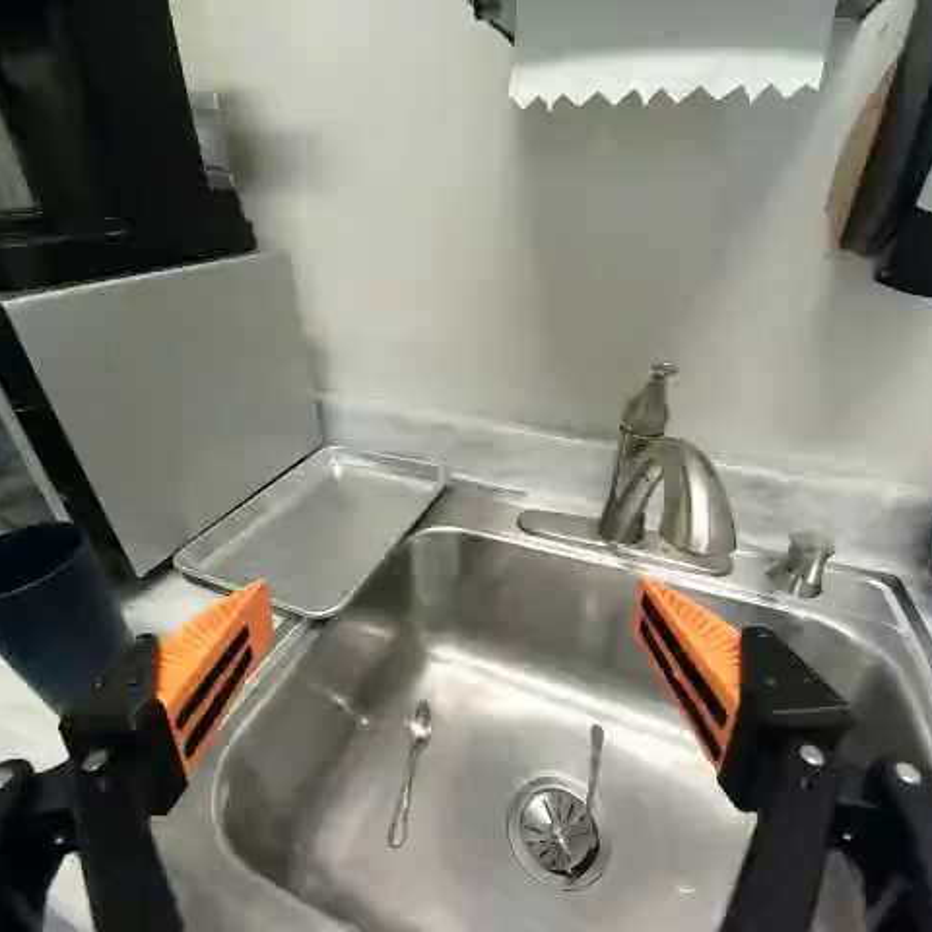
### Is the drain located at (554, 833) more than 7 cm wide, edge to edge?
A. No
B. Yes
B

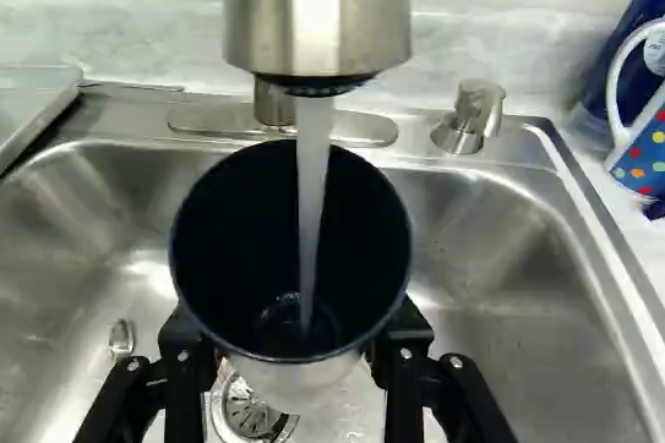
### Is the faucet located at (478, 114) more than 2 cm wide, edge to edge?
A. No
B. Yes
B

